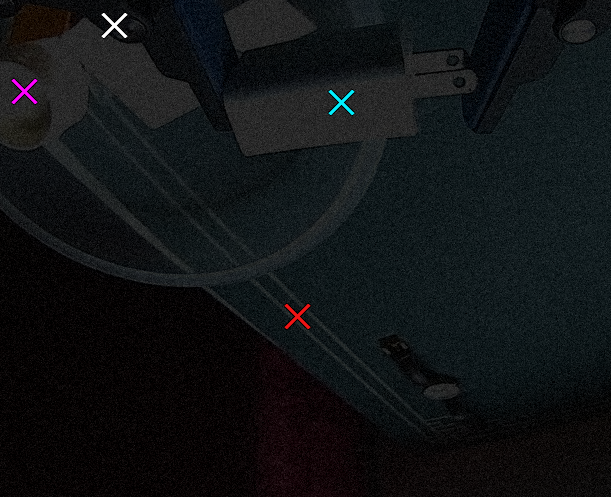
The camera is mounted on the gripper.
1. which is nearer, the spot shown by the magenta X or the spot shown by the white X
the spot shown by the white X
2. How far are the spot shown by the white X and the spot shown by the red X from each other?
26.0 centimeters
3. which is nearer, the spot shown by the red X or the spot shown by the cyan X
the spot shown by the cyan X
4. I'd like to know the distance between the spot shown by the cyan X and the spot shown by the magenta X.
18.2 centimeters
